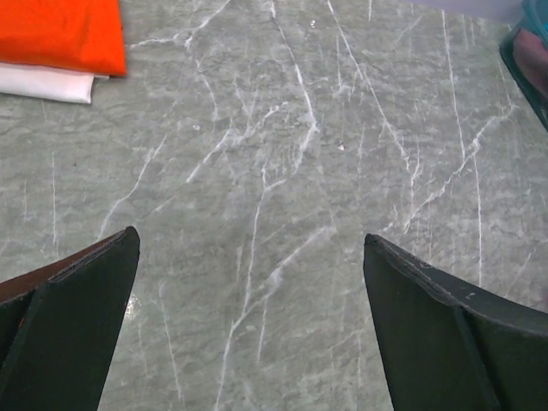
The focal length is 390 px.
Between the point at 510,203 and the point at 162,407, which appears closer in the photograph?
the point at 162,407

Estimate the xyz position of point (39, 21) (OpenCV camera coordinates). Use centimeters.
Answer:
(-21.7, -17.1, 35.0)

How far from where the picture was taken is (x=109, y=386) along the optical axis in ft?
1.017

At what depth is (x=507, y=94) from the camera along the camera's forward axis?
2.134 ft

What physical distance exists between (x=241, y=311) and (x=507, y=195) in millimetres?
421

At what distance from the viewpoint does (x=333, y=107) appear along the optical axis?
503mm

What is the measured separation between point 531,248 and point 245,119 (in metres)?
0.419

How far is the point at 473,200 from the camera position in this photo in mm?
528

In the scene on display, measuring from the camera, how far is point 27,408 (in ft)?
0.270

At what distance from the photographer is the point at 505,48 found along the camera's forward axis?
691 mm

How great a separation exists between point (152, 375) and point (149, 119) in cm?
24.7

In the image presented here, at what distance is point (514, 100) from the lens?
65.0 centimetres

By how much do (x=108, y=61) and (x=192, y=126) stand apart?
10.5 cm

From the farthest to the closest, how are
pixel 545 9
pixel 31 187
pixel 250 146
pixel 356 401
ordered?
pixel 545 9 > pixel 250 146 > pixel 356 401 > pixel 31 187

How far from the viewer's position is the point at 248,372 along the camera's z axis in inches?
13.82

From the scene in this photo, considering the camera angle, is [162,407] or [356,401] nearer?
[162,407]

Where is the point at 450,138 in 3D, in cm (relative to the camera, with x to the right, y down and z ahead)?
(25.1, -9.5, 55.9)

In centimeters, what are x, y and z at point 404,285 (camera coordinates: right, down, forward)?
(3.5, 2.1, 10.6)

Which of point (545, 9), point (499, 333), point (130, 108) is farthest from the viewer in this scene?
point (545, 9)

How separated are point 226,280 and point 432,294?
30.0 cm

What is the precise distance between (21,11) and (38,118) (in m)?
0.097

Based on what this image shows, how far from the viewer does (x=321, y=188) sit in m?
0.450

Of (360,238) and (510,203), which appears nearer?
(360,238)
